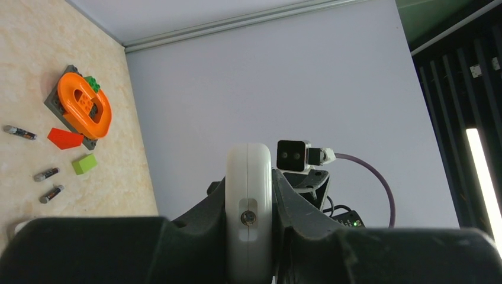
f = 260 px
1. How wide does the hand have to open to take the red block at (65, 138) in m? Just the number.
0.034
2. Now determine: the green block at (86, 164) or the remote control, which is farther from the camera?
green block
